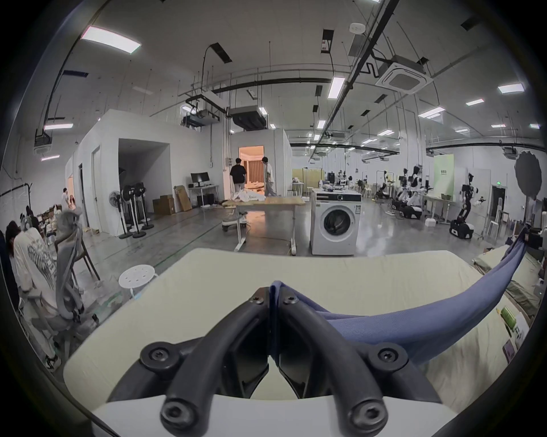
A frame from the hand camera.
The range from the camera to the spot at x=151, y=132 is 11.0 feet.
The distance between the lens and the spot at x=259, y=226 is 11.3 feet.
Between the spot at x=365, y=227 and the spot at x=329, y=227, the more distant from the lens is the spot at x=365, y=227.
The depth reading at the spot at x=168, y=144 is 13.7 feet.
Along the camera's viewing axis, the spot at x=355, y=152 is 22.5 feet out.
